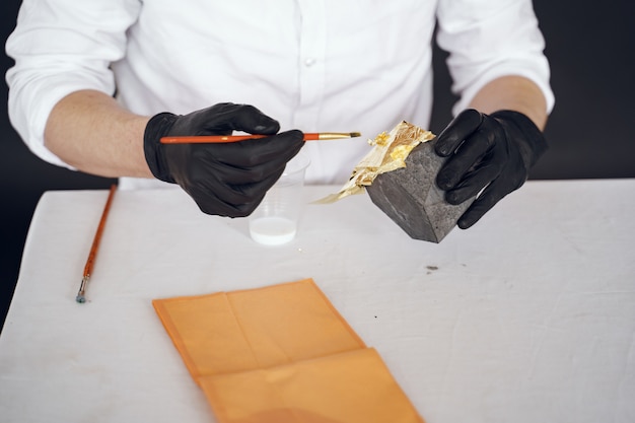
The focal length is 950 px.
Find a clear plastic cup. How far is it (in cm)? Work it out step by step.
Location: (280, 206)
Edges: (263, 243), (303, 154)
Size in the image = √((303 − 263)² + (243 − 154)²) = 98 px
Physical size ≈ 9.8 cm
Depth = focal length × physical size / size in the image = 950 × 9.8 / 98 = 95.0 cm
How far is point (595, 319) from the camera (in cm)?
84.4
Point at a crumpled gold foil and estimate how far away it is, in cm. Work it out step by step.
Location: (381, 158)
Edges: (318, 203), (420, 128)
Size in the image = √((420 − 318)² + (203 − 128)²) = 127 px
Physical size ≈ 11.6 cm
Depth = focal length × physical size / size in the image = 950 × 11.6 / 127 = 86.8 cm
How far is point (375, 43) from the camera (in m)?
1.078
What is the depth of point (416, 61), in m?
1.141
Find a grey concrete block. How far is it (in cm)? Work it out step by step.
Location: (417, 196)
Edges: (402, 168), (440, 240)
Size in the image = √((440 − 402)² + (240 − 168)²) = 81 px
Physical size ≈ 7.5 cm
Depth = focal length × physical size / size in the image = 950 × 7.5 / 81 = 88.0 cm
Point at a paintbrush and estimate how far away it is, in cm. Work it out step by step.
Location: (255, 136)
Edges: (161, 140), (360, 134)
Size in the image = √((360 − 161)² + (140 − 134)²) = 199 px
Physical size ≈ 17.4 cm
Depth = focal length × physical size / size in the image = 950 × 17.4 / 199 = 83.1 cm
